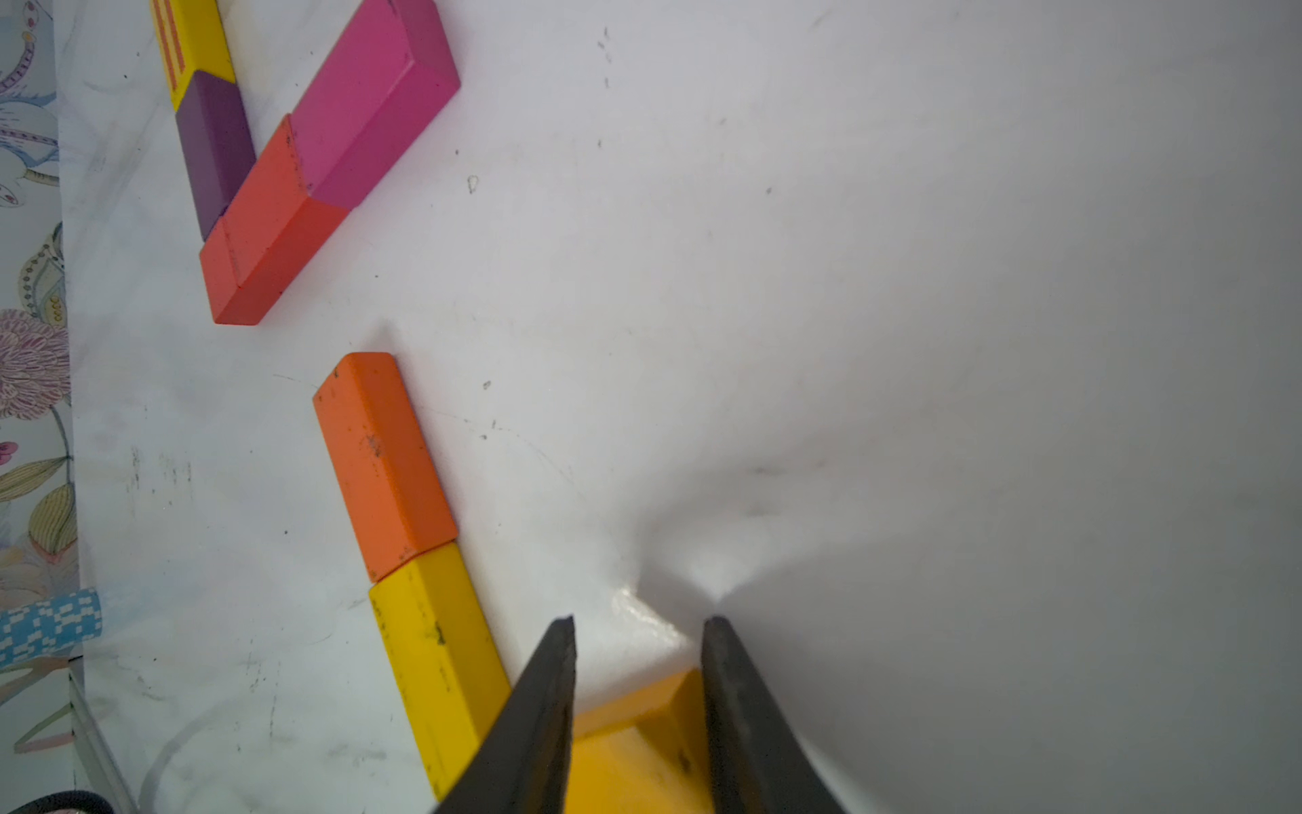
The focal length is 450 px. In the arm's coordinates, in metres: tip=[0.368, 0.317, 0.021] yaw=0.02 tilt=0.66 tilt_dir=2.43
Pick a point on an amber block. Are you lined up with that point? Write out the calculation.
Amber block: pixel (641, 733)
Spot straight below the gripper: (659, 628)
Gap right in the picture ≈ 0.005 m (measured parallel to the ground, though from here the point appears left of the landing spot)
Gap up in the picture ≈ -0.011 m
Picture right, in the arm's axes = (cos(yaw), sin(yaw)) = (cos(0.02), sin(0.02)) = (1.000, 0.020)
Picture up, in the arm's axes = (-sin(yaw), cos(yaw)) = (-0.020, 1.000)
Move = gap right · picture right + gap up · picture up = 0.005 · (1.000, 0.020) + (-0.011) · (-0.020, 1.000) = (0.005, -0.011) m
Target = tip + move = (0.368, 0.317) + (0.005, -0.011) = (0.373, 0.306) m
Distance to move = √(0.005² + (-0.011)²) = 0.012 m
Lined up (within 0.02 m)? 0.012 < 0.02, so yes
